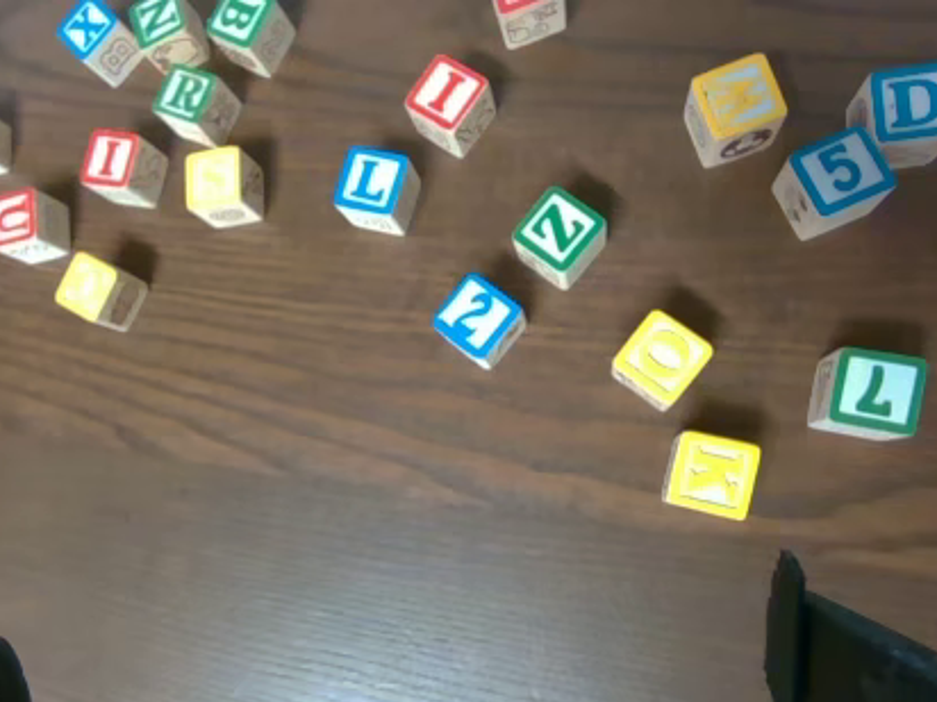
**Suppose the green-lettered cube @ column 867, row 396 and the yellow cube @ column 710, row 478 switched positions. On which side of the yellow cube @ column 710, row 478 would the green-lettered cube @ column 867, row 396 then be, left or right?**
left

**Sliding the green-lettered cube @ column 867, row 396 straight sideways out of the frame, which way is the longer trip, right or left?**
left

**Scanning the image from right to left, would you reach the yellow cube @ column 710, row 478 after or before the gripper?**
before

